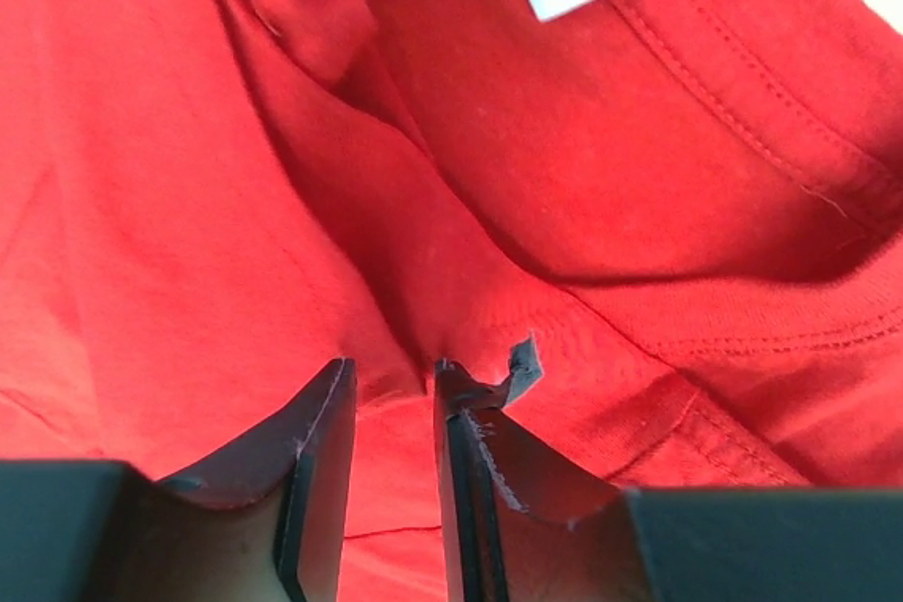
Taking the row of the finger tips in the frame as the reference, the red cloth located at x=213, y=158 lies above it.
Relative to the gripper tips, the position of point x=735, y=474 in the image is lower.
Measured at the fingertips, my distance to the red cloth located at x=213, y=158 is 6.4 centimeters.
